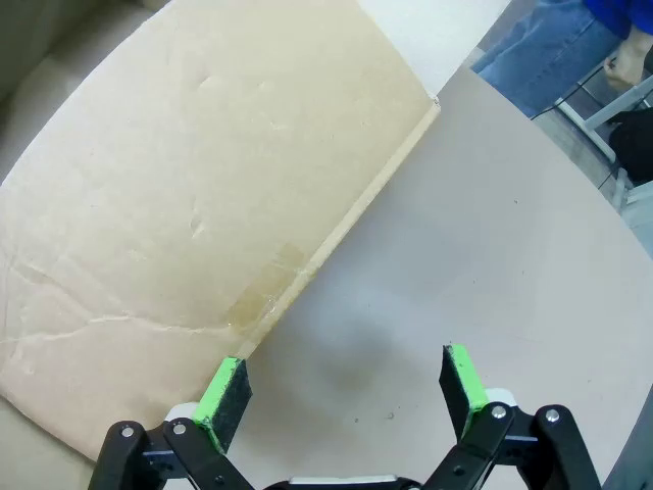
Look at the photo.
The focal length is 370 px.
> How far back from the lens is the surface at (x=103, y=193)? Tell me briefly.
Depth: 0.112 metres.
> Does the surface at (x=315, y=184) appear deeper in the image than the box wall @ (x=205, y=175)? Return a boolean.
True
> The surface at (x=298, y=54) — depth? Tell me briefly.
Around 0.137 metres.
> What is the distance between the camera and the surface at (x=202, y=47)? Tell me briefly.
Estimated at 0.118 metres.
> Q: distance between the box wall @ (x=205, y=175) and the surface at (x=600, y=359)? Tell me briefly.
Around 0.377 metres.
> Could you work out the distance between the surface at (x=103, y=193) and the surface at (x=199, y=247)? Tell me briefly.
Roughly 0.042 metres.
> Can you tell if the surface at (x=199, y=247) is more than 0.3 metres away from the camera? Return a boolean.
False
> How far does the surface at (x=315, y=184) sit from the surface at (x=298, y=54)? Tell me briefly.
Looks like 0.056 metres.
